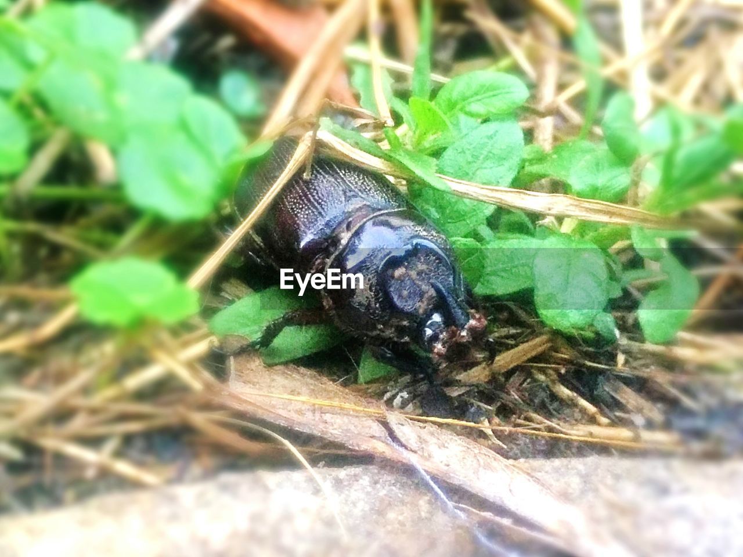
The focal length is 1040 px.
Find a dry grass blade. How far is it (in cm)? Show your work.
Location: (514, 195)
Edge pixels: (317, 136), (680, 225)
Apparent span = sqrt((680 - 317)^2 + (225 - 136)^2) = 374 px
Real span: about 4.9 cm
Distance = focal length * real span / apparent span = 1040 * 4.9 / 374 = 13.6 cm
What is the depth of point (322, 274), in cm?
15.2
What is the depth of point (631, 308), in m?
0.14
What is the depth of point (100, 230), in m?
0.11
